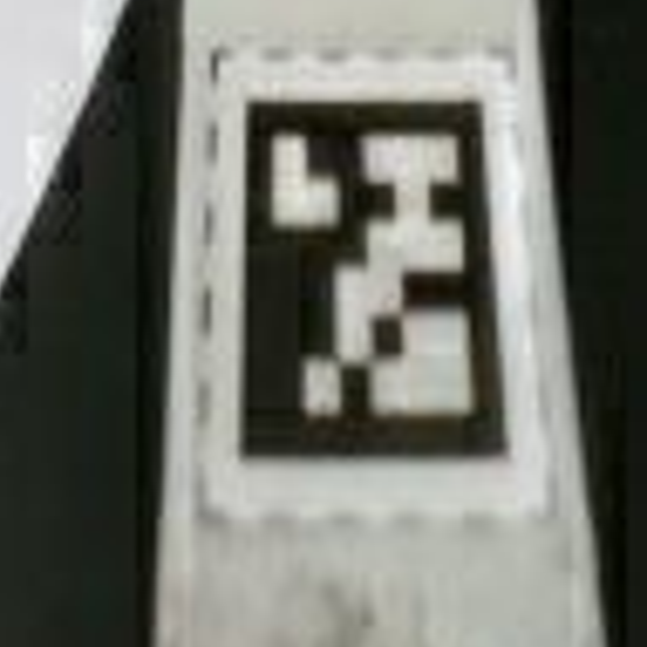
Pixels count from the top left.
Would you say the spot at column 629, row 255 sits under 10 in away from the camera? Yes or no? Yes.
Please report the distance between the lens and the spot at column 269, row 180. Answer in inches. Roughly 3.0 in from the viewpoint.
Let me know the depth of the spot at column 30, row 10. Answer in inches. It's roughly 5.8 in from the lens.
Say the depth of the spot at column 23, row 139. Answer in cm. 13.9 cm from the camera.
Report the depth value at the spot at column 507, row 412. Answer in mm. The camera is 70 mm from the spot at column 507, row 412.
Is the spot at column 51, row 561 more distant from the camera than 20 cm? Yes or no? No.
